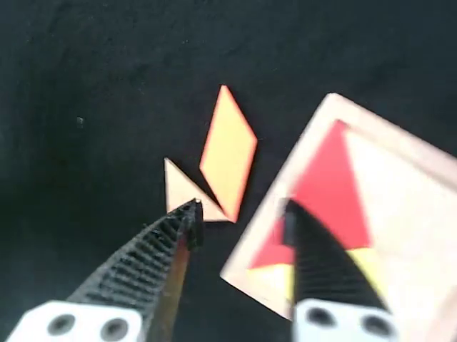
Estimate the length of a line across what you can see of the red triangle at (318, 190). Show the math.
Actual span ≈ 3.7 cm
Endpoints: (292, 196), (355, 183)
Apparent span = √((355 − 292)² + (196 − 183)²) = 64 px
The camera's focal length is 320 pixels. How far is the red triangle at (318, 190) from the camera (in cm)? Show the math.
Distance from the camera = focal length × actual span ÷ apparent span = 320 × 3.7 ÷ 64 = 18.5 cm
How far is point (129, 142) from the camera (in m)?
0.20
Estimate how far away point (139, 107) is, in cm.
19.7
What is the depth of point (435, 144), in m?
0.18
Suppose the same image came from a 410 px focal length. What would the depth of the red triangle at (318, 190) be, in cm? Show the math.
Distance from the camera = focal length × actual span ÷ apparent span = 410 × 3.7 ÷ 64 = 23.7 cm
